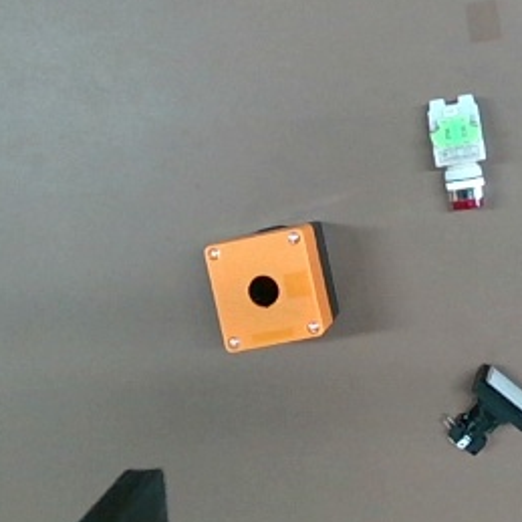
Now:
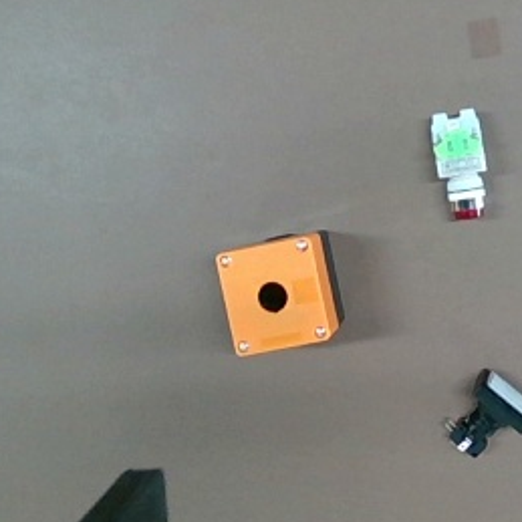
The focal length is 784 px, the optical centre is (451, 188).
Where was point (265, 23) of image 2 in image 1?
[254, 5]
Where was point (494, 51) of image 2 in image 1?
[494, 34]
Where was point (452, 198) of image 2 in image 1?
[450, 187]
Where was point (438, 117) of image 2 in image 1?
[435, 104]
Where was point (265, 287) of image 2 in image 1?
[255, 281]
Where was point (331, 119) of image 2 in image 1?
[324, 106]
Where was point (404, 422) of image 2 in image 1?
[401, 418]
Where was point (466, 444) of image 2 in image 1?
[465, 441]
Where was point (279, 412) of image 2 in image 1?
[272, 408]
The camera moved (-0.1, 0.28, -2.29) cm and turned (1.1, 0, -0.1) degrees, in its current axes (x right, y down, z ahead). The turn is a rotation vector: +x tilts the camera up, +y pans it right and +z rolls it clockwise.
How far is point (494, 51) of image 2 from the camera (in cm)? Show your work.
Match in image 1: (494, 34)
Lens distortion: small
Corrected for the turn = (494, 34) rotated by (-1.1, 0, 0.1) degrees = (494, 50)
Parallax in y = 50 - 51 = -1 px, too small to triangulate
Depth: about 61.0 cm
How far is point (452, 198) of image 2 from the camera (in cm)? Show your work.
Match in image 1: (450, 187)
Lens distortion: small
Corrected for the turn = (450, 187) rotated by (-1.1, 0, 0.1) degrees = (450, 202)
Parallax in y = 202 - 198 = 4 px, too small to triangulate
Depth: about 59.4 cm
